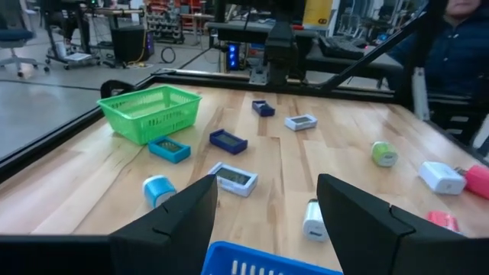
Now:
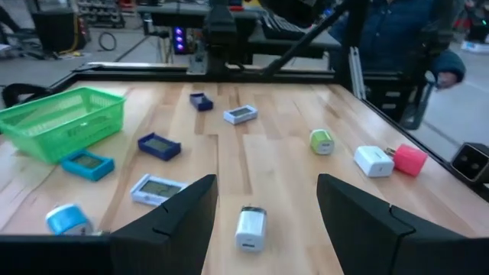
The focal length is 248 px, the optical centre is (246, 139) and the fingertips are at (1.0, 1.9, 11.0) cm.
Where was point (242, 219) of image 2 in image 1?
[310, 209]
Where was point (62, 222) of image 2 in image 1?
[157, 188]
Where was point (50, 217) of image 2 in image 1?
[146, 183]
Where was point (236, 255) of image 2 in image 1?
[303, 242]
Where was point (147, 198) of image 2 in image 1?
[221, 181]
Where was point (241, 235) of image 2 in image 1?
[310, 222]
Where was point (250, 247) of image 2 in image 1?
[316, 236]
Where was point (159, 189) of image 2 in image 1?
[231, 175]
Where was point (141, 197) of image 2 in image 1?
[217, 179]
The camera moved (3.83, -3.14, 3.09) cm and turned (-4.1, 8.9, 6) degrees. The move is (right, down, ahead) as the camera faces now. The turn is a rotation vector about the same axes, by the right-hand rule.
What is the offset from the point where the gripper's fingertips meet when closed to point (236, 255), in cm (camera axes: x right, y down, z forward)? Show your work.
Match in image 1: (303, 242)
Lens distortion: small
Corrected for the turn = (303, 242) rotated by (4.1, -8.9, -6) degrees = (272, 215)
Shift in y = 215 − 255 = -40 px
Pixels from centre = 215 − 139 = 76 px
Depth = (focal length × move down − pixels from centre × move ahead) / shift = (248 × (-3.14) − 76 × 3.09) / (-40) = (-778.72 − 234.84) / (-40) = -1013.56 / (-40) = 25.3 cm
Right of the camera = (x − centre x) × depth / focal length = (236 − 246) × 25.3 / 248 = -1.0 cm
Down from the camera = (y − centre y) × depth / focal length = (255 − 139) × 25.3 / 248 = 11.8 cm
From the fingertips = (right, down, depth) − fingertips = (-1.0, 11.8, 25.3) − (1.0, 1.9, 11.0) = (-2.0, 9.9, 14.3) cm
Between the fingers? no
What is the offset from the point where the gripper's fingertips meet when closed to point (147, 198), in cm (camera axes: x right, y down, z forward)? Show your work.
Match in image 1: (221, 181)
Lens distortion: small
Corrected for the turn = (221, 181) rotated by (4.1, -8.9, -6) degrees = (185, 168)
Shift in x = 185 − 147 = 38 px
Pixels from centre = 185 − 246 = -61 px
Depth = (focal length × move right − pixels from centre × move ahead) / shift = (248 × 3.83 − (-61) × 3.09) / 38 = (949.84 − (-188.49)) / 38 = 1138.33 / 38 = 30.0 cm
Right of the camera = (x − centre x) × depth / focal length = (147 − 246) × 30.0 / 248 = -12.0 cm
Down from the camera = (y − centre y) × depth / focal length = (198 − 139) × 30.0 / 248 = 7.1 cm
From the fingertips = (right, down, depth) − fingertips = (-12.0, 7.1, 30.0) − (1.0, 1.9, 11.0) = (-13.0, 5.2, 19.0) cm
Between the fingers? no
